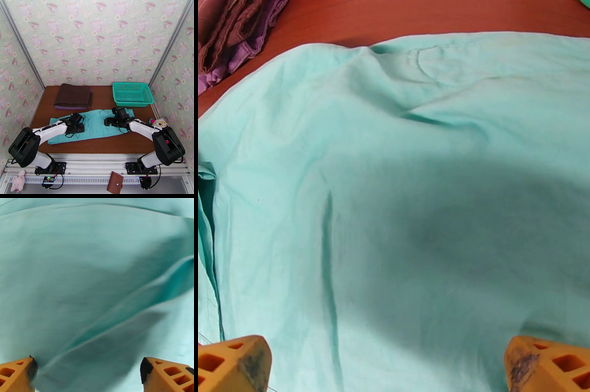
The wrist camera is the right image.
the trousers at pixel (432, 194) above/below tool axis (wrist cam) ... up by 39 millimetres
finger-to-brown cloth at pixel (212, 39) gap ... 258 millimetres
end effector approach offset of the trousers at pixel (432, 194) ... 50 millimetres
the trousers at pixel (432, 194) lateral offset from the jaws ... right by 14 millimetres
